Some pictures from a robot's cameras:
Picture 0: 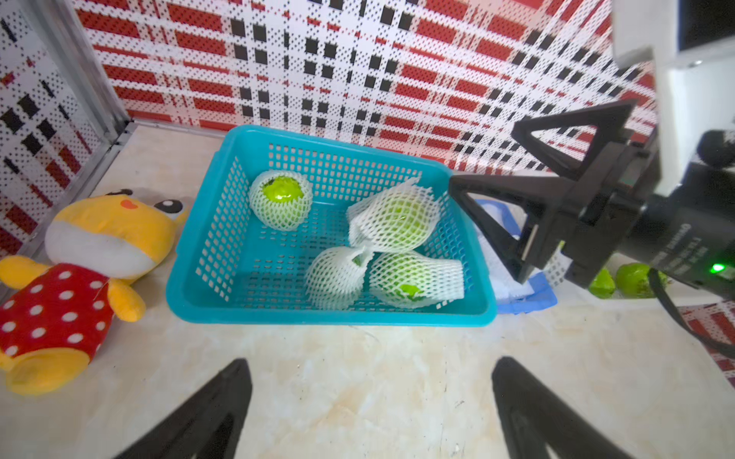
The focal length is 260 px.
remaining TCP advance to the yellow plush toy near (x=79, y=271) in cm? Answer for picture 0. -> 14.4 centimetres
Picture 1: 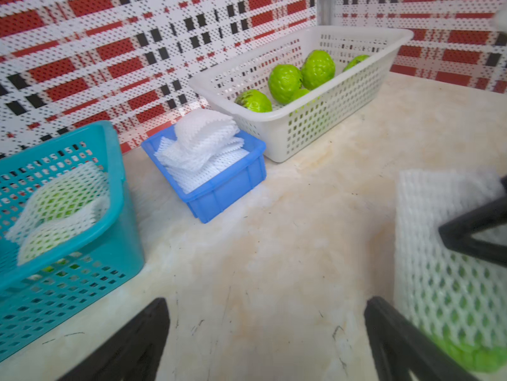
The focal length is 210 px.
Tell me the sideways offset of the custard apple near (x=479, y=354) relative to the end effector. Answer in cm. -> Right 12.3 centimetres
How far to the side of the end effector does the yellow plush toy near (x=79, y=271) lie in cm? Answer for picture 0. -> Left 28.5 centimetres
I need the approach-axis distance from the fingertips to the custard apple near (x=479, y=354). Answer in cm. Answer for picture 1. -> 0.7 centimetres
